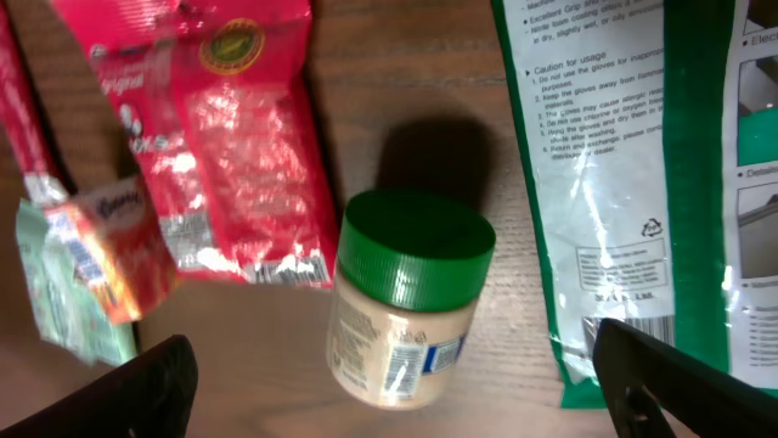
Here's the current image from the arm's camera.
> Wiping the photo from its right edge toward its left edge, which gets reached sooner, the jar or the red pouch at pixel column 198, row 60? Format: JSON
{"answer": "the jar"}
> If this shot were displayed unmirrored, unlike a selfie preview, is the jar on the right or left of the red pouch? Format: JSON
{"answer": "right"}
